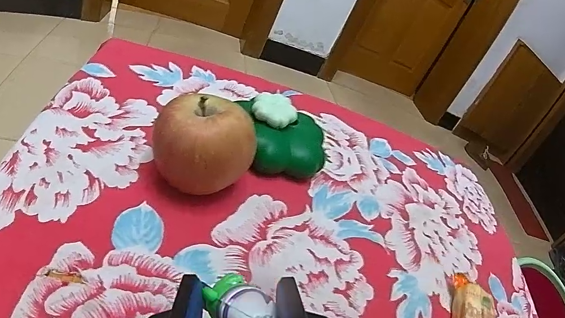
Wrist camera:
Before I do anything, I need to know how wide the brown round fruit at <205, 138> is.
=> 0.065 m.
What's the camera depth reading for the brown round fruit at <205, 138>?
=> 0.202 m.
